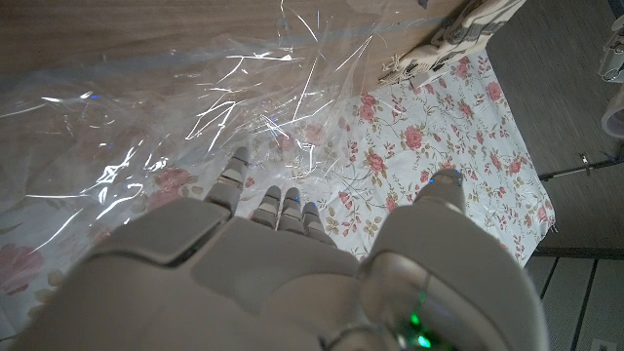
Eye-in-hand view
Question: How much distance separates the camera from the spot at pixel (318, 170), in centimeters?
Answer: Around 59.2 cm.

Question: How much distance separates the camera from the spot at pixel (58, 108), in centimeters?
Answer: Around 20.4 cm.

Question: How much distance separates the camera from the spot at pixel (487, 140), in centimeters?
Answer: Around 92.2 cm.

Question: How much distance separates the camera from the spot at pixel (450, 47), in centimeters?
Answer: Around 56.3 cm.

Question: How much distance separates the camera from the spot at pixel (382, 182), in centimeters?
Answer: Around 66.6 cm.

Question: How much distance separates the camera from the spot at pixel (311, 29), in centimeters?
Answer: Around 29.5 cm.

